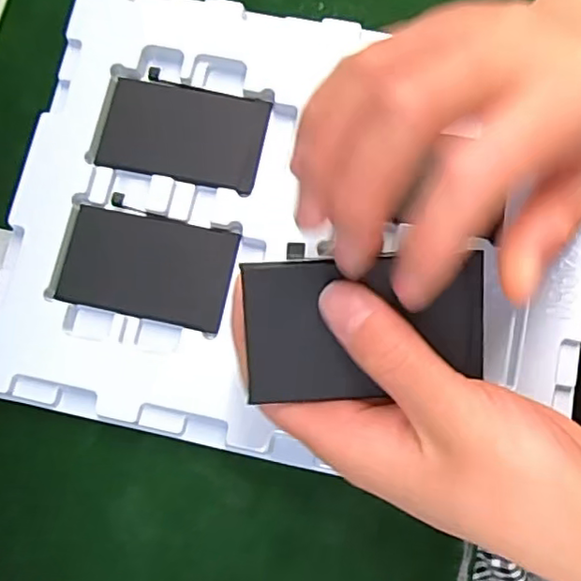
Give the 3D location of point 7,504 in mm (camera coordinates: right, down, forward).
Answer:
(-137, 104, 296)

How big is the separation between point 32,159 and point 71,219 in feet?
0.12

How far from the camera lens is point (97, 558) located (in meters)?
0.29

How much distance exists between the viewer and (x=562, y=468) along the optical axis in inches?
7.07

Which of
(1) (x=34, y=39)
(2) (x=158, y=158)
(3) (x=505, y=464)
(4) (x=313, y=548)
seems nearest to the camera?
(3) (x=505, y=464)

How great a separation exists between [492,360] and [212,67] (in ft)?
0.66

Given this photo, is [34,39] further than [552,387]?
Yes

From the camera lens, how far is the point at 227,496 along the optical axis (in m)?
0.28

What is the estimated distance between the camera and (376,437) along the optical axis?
0.20 metres

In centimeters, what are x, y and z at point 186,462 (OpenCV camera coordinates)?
(-5.0, 8.2, 29.0)

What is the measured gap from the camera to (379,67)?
0.17m

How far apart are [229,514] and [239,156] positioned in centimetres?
17.2

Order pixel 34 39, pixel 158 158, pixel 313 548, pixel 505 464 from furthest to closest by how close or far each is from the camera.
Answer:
1. pixel 34 39
2. pixel 158 158
3. pixel 313 548
4. pixel 505 464

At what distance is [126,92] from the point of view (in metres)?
0.31

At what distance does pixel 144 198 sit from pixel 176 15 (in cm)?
10.1

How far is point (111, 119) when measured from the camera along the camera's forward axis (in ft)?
1.02

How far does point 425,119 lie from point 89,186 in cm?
19.9

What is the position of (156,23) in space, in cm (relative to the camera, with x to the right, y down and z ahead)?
(-7.0, -14.0, 32.0)

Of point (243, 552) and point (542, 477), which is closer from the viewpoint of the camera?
point (542, 477)

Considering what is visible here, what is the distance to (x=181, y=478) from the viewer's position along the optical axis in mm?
291

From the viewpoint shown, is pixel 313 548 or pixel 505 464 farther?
pixel 313 548

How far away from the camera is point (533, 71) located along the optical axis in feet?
0.54

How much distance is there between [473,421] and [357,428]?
38 millimetres
